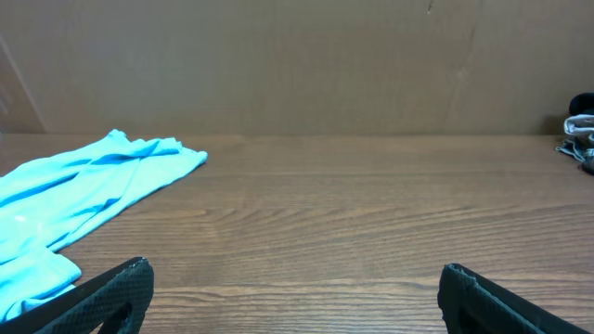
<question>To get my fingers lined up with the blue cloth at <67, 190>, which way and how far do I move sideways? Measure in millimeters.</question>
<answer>311 left</answer>
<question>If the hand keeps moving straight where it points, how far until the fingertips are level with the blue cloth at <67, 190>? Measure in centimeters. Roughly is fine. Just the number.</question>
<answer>28</answer>
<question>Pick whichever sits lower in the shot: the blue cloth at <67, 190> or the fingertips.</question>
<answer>the fingertips</answer>
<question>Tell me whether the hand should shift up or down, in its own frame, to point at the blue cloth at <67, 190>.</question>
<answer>down</answer>
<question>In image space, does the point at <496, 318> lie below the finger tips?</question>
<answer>yes</answer>
